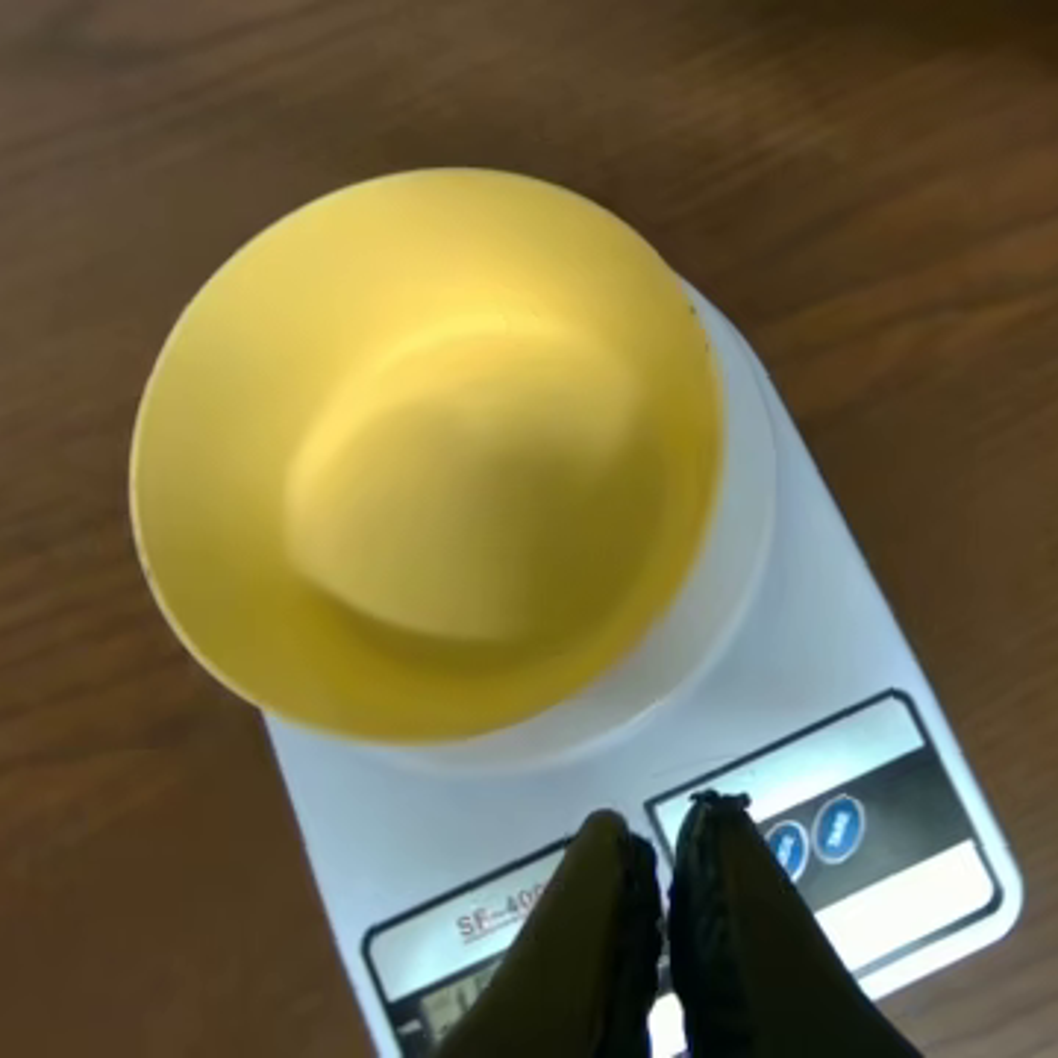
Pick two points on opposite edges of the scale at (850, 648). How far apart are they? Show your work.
Actual size ~ 14.9 cm
Opposite edges: (315, 879), (880, 597)
Size in the image = sqrt((880 - 315)**2 + (879 - 597)**2) = 631 px
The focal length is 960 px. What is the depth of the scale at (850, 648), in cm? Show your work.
Distance from the camera = focal length * actual size / size in the image = 960 * 14.9 / 631 = 22.7 cm
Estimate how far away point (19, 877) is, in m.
0.248
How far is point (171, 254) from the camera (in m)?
0.297
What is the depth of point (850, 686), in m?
0.226
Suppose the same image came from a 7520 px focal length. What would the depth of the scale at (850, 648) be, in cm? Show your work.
Distance from the camera = focal length * actual size / size in the image = 7520 * 14.9 / 631 = 177.6 cm
